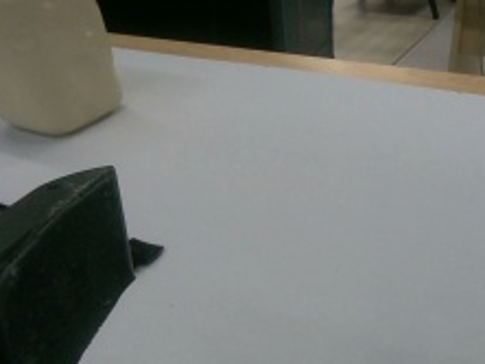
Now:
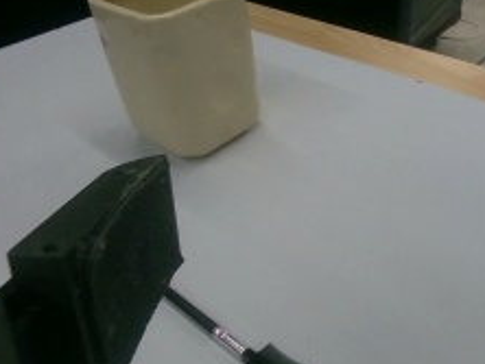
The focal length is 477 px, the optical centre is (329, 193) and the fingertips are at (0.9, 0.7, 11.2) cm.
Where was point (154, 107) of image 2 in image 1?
[15, 87]
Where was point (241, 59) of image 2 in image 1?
[96, 41]
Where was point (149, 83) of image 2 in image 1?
[8, 62]
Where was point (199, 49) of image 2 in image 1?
[53, 27]
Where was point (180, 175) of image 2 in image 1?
[45, 150]
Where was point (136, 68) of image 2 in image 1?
out of view
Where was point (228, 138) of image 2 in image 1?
[93, 117]
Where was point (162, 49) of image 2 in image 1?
[16, 25]
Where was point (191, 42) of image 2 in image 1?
[43, 20]
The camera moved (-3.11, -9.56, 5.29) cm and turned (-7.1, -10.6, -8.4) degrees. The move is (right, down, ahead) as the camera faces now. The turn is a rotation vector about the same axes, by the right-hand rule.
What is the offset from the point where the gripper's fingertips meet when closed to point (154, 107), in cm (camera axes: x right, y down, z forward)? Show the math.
Match in image 1: (15, 87)
Lens distortion: small
With the camera's turn undone = (15, 87) rotated by (7.1, 10.6, 8.4) degrees = (141, -1)
Disparity in y = -1 - 107 = -108 px
Pixels from centre = -1 - 193 = -194 px
Depth = (focal length × move down - pixels from centre × move ahead) / disparity = (477 × (-9.56) - (-194) × 5.29) / (-108) = (-4560.12 - (-1026.26)) / (-108) = -3533.86 / (-108) = 32.7 cm
Right of the camera = (x - centre x) × depth / focal length = (154 - 329) × 32.7 / 477 = -12.0 cm
Down from the camera = (y - centre y) × depth / focal length = (107 - 193) × 32.7 / 477 = -5.9 cm
Offset = (right, down, depth) - fingertips = (-12.0, -5.9, 32.7) - (0.9, 0.7, 11.2) = (-12.9, -6.6, 21.5) cm
Would the fingertips close on that exact spot? no
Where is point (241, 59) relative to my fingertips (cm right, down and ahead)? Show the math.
Match in image 1: (96, 41)
Lens distortion: small
With the camera's turn undone = (96, 41) rotated by (7.1, 10.6, 8.4) degrees = (216, -41)
Disparity in y = -41 - 59 = -100 px
Pixels from centre = -41 - 193 = -234 px
Depth = (focal length × move down - pixels from centre × move ahead) / disparity = (477 × (-9.56) - (-234) × 5.29) / (-100) = (-4560.12 - (-1237.86)) / (-100) = -3322.26 / (-100) = 33.2 cm
Right of the camera = (x - centre x) × depth / focal length = (241 - 329) × 33.2 / 477 = -6.1 cm
Down from the camera = (y - centre y) × depth / focal length = (59 - 193) × 33.2 / 477 = -9.3 cm
Offset = (right, down, depth) - fingertips = (-6.1, -9.3, 33.2) - (0.9, 0.7, 11.2) = (-7.0, -10.0, 22.0) cm
Would the fingertips close on that exact spot? no
